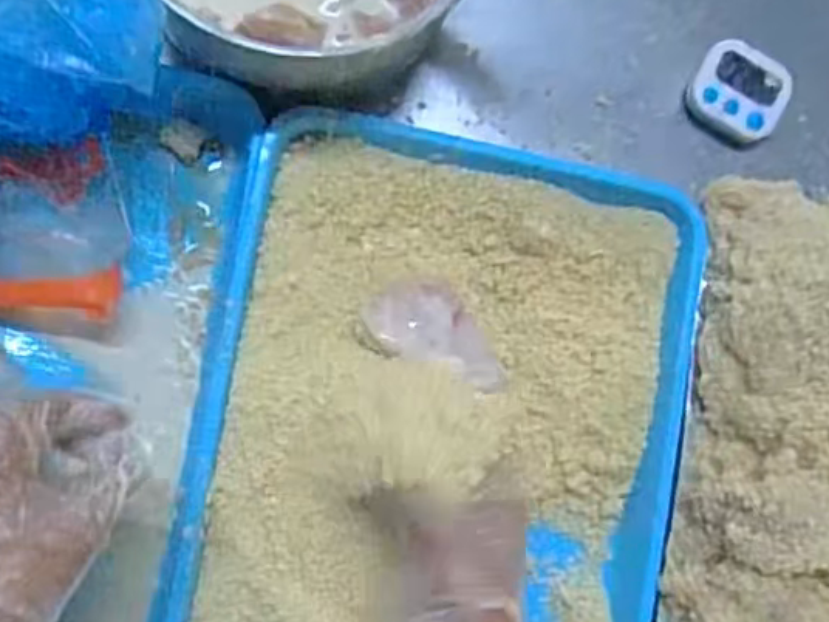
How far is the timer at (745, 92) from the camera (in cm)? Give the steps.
Opposite edges: (697, 68), (781, 118)
Physical size ≈ 7.1 cm
Size in pixels = √((781 - 697)² + (118 - 68)²) = 98 px
Focal length ≈ 900 px
Distance = focal length · physical size / size in pixels = 900 · 7.1 / 98 = 65.2 cm
